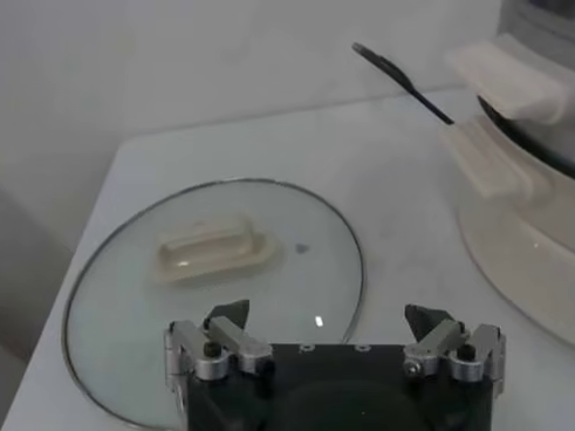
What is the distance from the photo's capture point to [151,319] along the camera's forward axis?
0.342 metres

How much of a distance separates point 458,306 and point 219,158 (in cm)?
34.2

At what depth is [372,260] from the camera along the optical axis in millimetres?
365

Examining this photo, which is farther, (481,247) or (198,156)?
(198,156)

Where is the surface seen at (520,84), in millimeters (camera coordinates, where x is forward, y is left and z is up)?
(197, -124, 69)

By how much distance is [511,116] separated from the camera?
0.191 m

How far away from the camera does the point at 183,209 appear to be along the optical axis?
1.451 feet

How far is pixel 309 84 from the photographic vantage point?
562 millimetres

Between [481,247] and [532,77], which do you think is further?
[481,247]

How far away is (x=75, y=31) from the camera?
489 mm

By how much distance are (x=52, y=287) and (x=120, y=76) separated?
456mm

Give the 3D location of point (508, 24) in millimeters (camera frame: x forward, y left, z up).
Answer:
(234, -139, 121)

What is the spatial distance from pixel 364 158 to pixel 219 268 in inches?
9.49

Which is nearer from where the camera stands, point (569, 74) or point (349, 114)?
point (569, 74)

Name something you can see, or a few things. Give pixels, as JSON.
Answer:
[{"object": "glass lid", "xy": [120, 322]}]

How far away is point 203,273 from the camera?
33.8cm

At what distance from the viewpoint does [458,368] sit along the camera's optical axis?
14.3cm

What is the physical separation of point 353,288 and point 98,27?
1.456 ft
